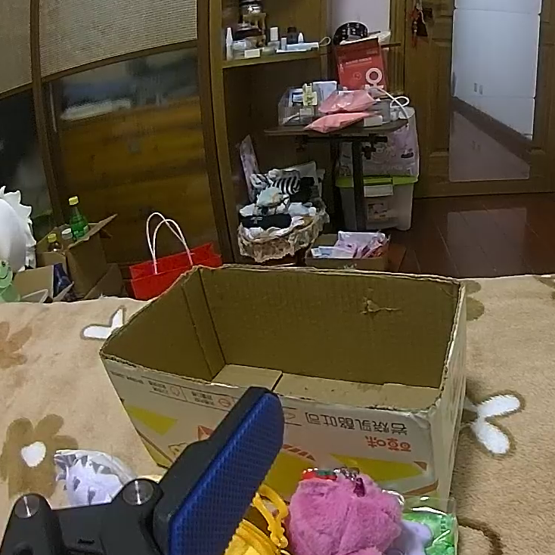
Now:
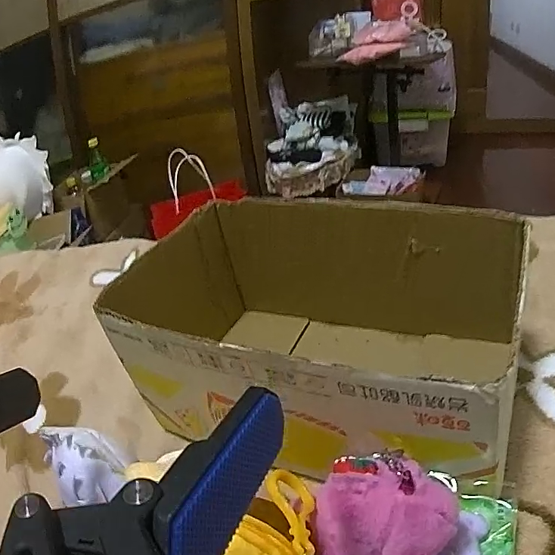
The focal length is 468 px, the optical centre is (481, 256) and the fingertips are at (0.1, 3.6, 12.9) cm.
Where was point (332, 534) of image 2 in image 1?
[301, 530]
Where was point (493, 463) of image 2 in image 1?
[433, 480]
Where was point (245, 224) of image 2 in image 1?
[224, 287]
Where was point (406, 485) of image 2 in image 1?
[359, 489]
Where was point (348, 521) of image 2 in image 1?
[313, 517]
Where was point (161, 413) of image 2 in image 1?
[154, 449]
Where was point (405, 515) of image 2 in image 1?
[358, 512]
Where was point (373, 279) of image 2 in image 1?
[334, 335]
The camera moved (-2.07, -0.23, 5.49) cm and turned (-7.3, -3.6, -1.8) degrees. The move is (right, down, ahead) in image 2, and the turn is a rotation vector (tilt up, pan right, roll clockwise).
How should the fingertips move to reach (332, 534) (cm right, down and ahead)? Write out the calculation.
In image 1: (301, 530)
Lens distortion: too large to triangulate
Estimated depth ≈ 14.7 cm
Right of the camera ≈ -5.6 cm
Down from the camera ≈ 10.5 cm
From the fingertips = (right, down, depth) - fingertips = (-5.6, 10.5, 14.7) - (0.1, 3.6, 12.9) = (-5.7, 6.9, 1.8) cm
Between the fingers? no
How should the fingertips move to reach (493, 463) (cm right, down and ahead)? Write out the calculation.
In image 1: (433, 480)
Lens distortion: too large to triangulate
Estimated depth ≈ 20.5 cm
Right of the camera ≈ 0.6 cm
Down from the camera ≈ 9.7 cm
From the fingertips = (right, down, depth) - fingertips = (0.6, 9.7, 20.5) - (0.1, 3.6, 12.9) = (0.5, 6.1, 7.6) cm
Between the fingers? no
